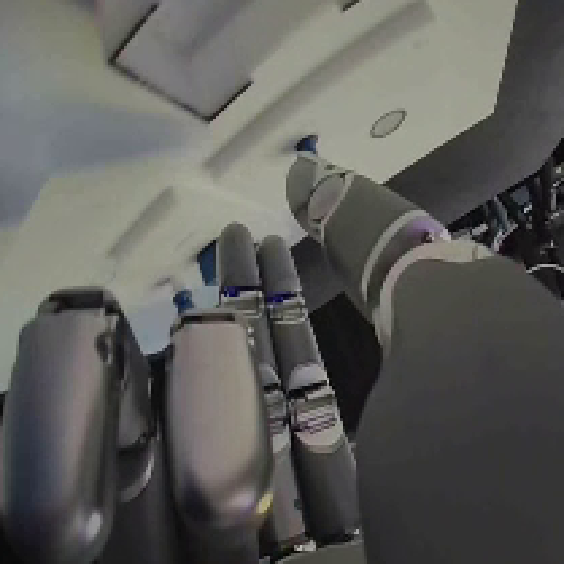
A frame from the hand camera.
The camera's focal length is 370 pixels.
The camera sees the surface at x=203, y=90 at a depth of 9.8cm.
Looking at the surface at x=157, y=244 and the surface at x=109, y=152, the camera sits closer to the surface at x=109, y=152.
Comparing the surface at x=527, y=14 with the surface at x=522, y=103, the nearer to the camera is the surface at x=527, y=14.
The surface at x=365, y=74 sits 14.1cm from the camera.
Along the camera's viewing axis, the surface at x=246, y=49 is 9.4cm out.
